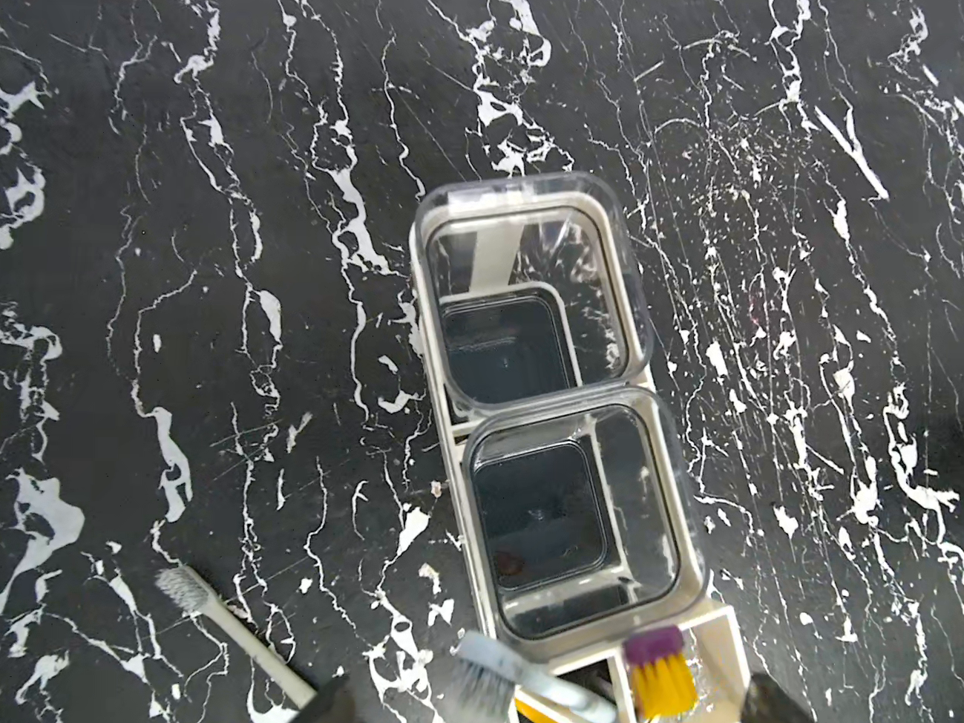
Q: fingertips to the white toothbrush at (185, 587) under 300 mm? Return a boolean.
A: True
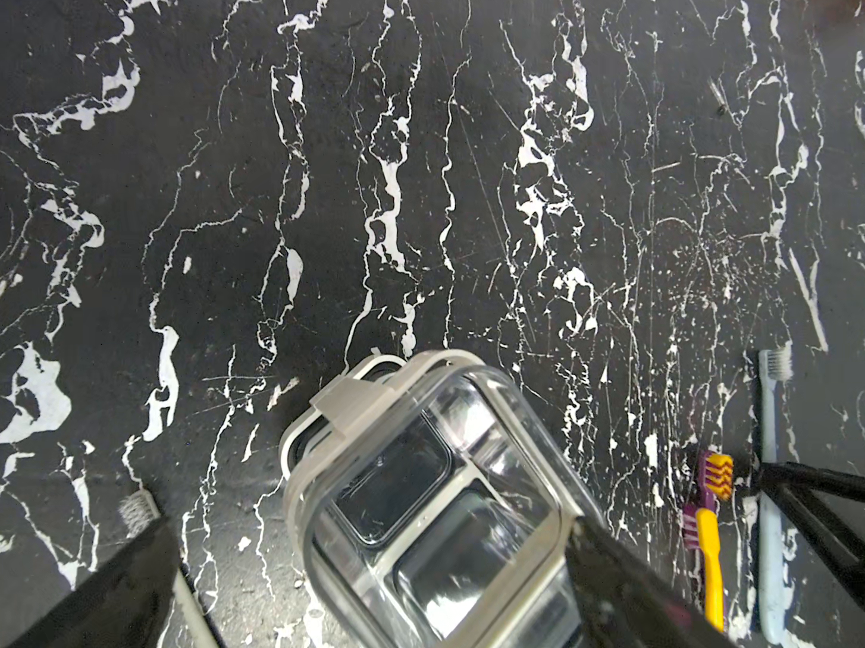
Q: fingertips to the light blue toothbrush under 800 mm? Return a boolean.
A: True
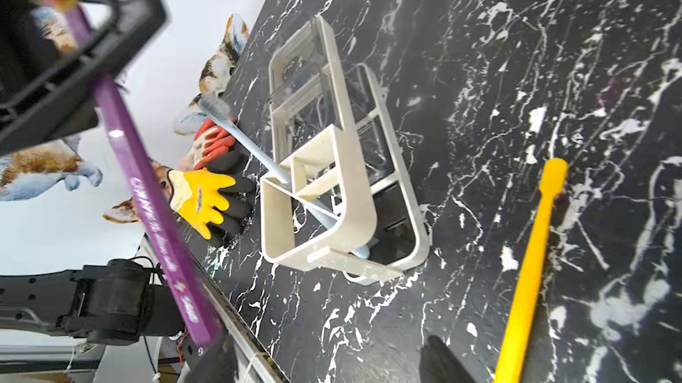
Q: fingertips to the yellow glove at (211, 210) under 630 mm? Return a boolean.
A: True
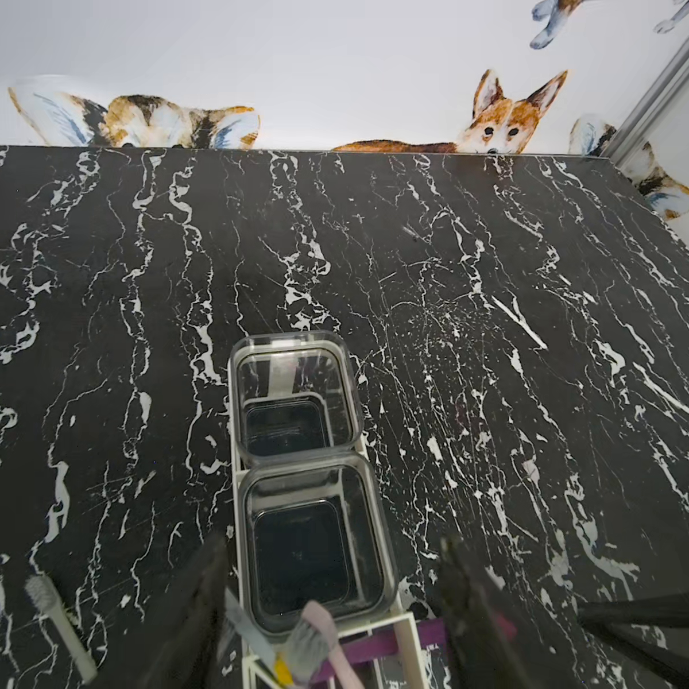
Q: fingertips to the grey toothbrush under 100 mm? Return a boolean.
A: False
